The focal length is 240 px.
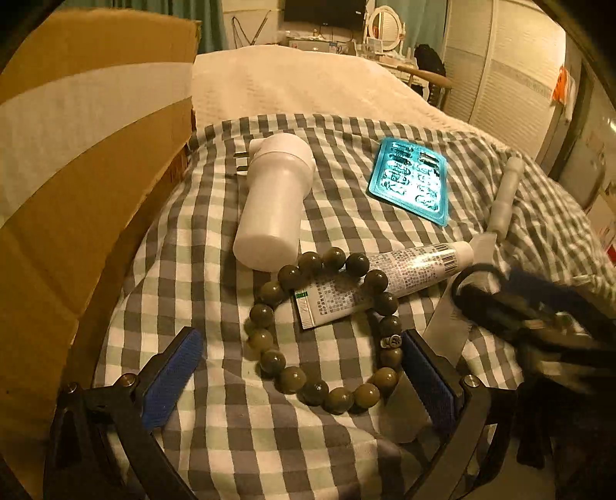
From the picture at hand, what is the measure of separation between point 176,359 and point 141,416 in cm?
3.0

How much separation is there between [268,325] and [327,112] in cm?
25.1

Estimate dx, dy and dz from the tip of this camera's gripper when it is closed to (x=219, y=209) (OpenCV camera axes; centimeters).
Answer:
(-4.7, -6.7, 0.2)

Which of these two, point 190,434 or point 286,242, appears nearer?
point 190,434

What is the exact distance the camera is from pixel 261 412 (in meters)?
0.077

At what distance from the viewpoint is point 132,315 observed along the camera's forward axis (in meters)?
0.092

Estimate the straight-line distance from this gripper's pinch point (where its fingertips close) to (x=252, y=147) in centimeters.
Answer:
12.0

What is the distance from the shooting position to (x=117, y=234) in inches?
3.34

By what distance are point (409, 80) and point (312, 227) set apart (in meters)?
1.694

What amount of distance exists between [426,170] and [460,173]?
53 mm

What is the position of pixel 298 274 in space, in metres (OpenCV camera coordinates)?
(0.000, 0.005, 0.114)

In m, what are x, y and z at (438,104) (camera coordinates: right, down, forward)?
(1.337, -1.525, 1.595)

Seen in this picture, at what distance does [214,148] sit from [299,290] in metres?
0.159

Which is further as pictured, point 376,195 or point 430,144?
point 430,144

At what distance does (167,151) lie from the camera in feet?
0.403

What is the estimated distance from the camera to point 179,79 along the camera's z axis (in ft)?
0.333

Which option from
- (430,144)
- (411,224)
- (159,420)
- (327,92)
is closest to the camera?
(159,420)

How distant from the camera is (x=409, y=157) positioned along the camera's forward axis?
186 mm

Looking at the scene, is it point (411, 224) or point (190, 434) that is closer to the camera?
point (190, 434)

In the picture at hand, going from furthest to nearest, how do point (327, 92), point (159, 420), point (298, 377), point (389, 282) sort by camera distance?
point (327, 92) → point (389, 282) → point (298, 377) → point (159, 420)

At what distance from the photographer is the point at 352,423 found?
82 mm

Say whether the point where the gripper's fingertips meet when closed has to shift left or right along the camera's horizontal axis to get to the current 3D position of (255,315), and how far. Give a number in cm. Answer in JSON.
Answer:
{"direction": "left", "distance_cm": 2.0}

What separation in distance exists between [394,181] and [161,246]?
0.566 ft

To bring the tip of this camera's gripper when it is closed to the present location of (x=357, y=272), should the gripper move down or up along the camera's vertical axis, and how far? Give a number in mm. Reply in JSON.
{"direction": "up", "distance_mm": 30}

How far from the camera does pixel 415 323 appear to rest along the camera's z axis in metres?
0.113

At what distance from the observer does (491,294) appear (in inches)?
3.44

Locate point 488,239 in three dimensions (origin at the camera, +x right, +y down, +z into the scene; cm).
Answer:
(14.7, -1.9, 14.0)
